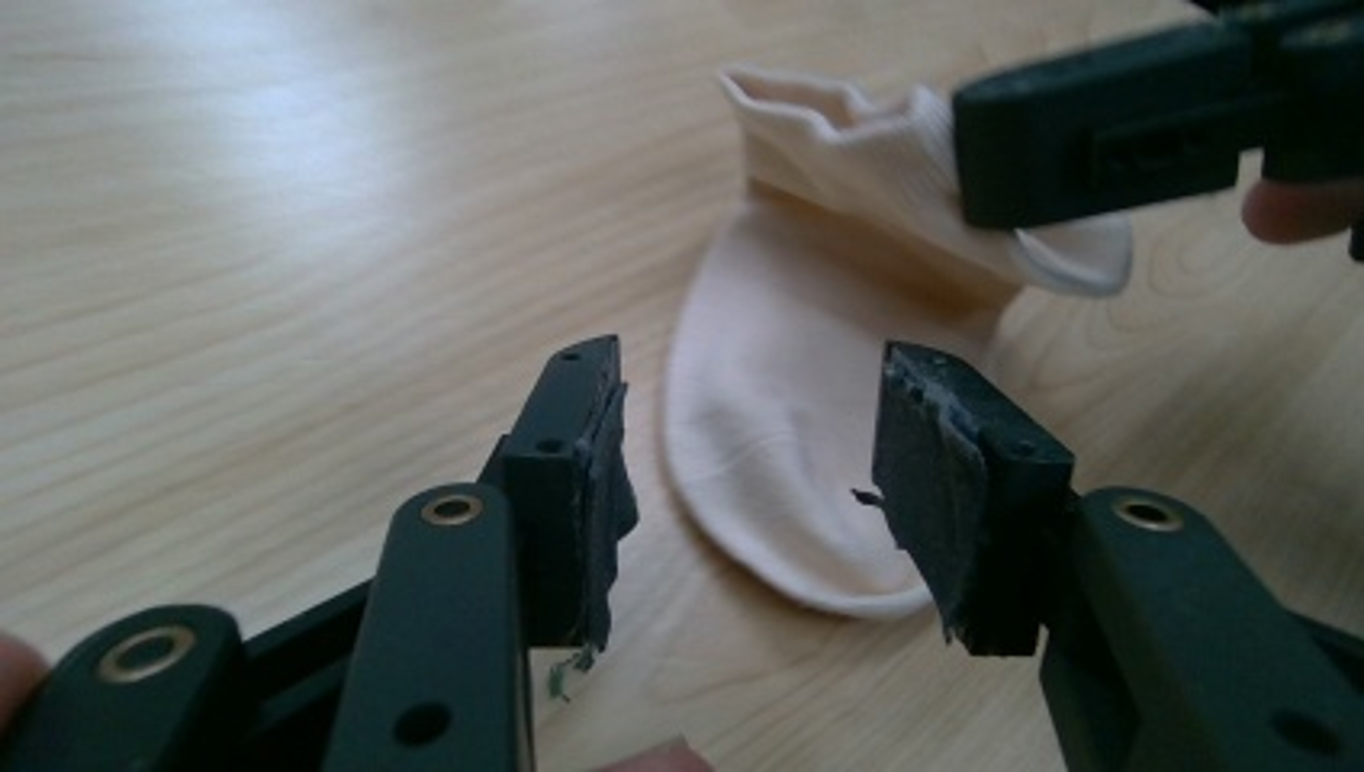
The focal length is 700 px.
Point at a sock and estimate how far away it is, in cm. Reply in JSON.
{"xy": [844, 265], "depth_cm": 18.9}
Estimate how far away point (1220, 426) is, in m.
0.191
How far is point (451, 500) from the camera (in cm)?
7.3
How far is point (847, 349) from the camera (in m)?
0.173
